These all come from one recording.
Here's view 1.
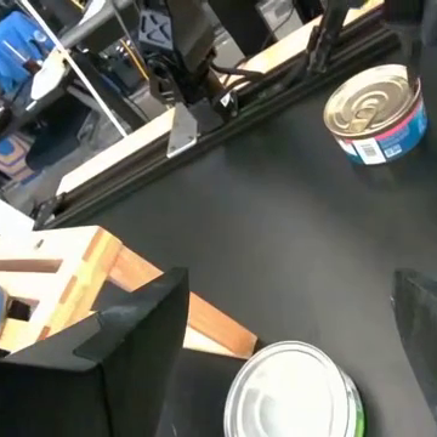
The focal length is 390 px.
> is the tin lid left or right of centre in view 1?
Right.
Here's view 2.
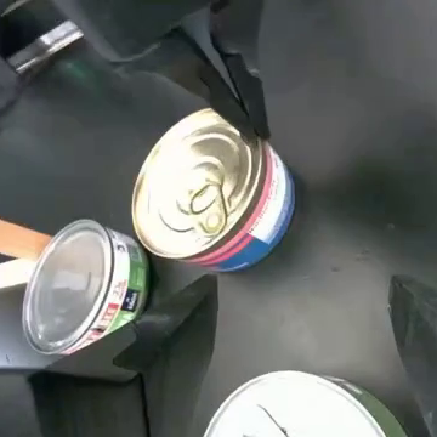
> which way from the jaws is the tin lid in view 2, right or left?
Left.
